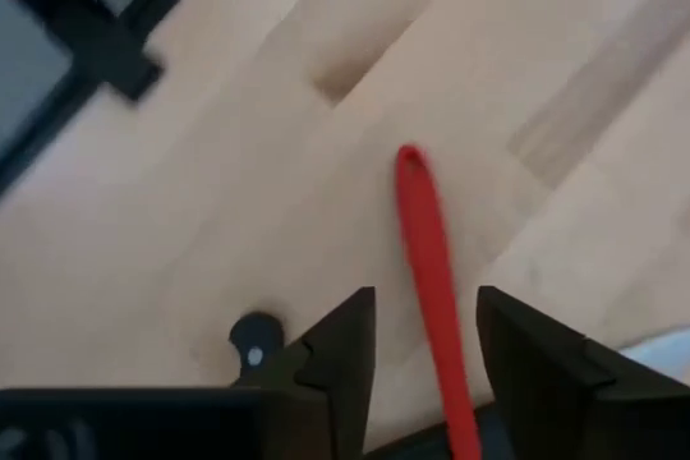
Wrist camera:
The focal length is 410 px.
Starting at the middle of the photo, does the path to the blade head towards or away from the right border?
Towards

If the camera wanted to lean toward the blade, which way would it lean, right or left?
Right

